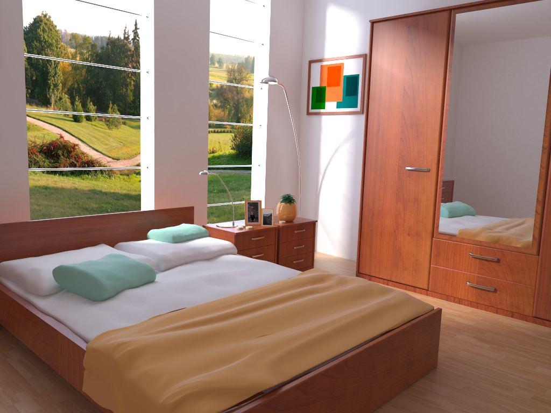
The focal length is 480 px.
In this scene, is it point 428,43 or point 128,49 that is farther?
point 128,49

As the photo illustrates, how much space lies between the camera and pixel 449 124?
10.6 feet

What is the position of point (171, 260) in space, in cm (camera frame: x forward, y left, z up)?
(279, 61, -31)

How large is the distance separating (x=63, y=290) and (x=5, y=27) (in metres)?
1.61

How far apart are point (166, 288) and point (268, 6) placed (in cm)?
295

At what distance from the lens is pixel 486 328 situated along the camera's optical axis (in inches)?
112

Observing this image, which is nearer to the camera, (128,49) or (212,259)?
(212,259)

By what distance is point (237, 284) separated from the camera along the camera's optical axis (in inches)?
99.9

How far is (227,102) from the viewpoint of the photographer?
20.1 feet

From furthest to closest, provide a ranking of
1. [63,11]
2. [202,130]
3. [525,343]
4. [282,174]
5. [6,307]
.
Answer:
[63,11] → [282,174] → [202,130] → [525,343] → [6,307]

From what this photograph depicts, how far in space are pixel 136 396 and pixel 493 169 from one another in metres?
2.54

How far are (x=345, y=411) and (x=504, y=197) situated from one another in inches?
75.1

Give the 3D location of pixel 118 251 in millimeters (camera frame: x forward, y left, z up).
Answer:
(2840, 934, -271)

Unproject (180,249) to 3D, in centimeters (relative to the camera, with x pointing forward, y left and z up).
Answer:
(293, 58, -26)

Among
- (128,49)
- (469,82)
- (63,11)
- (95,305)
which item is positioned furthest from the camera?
(128,49)

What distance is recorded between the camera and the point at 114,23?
209 inches

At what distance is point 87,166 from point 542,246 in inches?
177

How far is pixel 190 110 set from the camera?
3.78m

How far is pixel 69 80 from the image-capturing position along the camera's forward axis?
510 centimetres

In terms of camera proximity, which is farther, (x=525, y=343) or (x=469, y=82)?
(x=469, y=82)

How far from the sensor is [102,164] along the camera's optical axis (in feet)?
17.8

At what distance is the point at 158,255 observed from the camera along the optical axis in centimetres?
278

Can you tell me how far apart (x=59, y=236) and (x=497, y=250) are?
2751 mm
